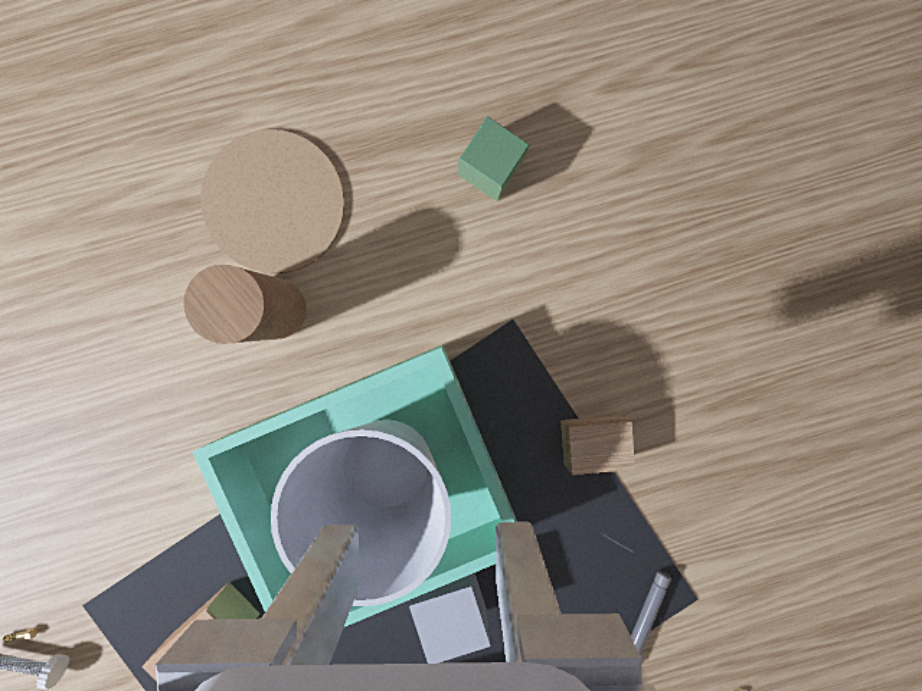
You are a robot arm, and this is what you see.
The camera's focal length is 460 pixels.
In the eye-in-hand camera, the up/down gap between the gripper's aim and the cylinder near (242, 305) is 0.088 meters up.
Only counting the approach direction, the pen near (650, 609) is forward of the fingertip plane by 0.147 meters.
Among the block near (491, 159) and the block near (598, 445), the end effector's fingertips are closer to the block near (598, 445).
Expressed in the hand's own frame, the displacement to the coaster near (272, 202) is 0.112 meters left, 0.158 meters up and 0.150 meters forward.
Counting only the direction the gripper points, the tray near (399, 400) is ahead of the jaw tips by 0.150 meters.
To aim the arm at the tray near (399, 400), jog it 0.030 meters left and 0.027 meters up.
Depth-wise, along the approach, the cube near (451, 619) lies in front of the fingers by 0.113 meters.
